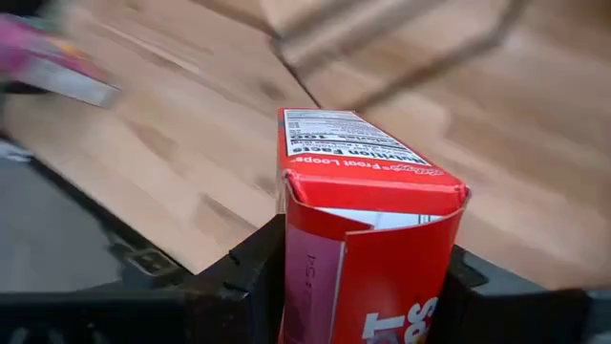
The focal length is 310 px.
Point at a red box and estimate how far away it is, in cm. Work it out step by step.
Location: (372, 201)
Endpoints: (286, 226), (457, 226)
Size in pixels = 457 - 286 = 171 px
True size ≈ 3.4 cm
Distance from the camera = focal length · true size / size in pixels = 310 · 3.4 / 171 = 6.2 cm
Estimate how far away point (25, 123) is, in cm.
50.5
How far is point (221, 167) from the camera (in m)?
0.401
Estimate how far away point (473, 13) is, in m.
0.332
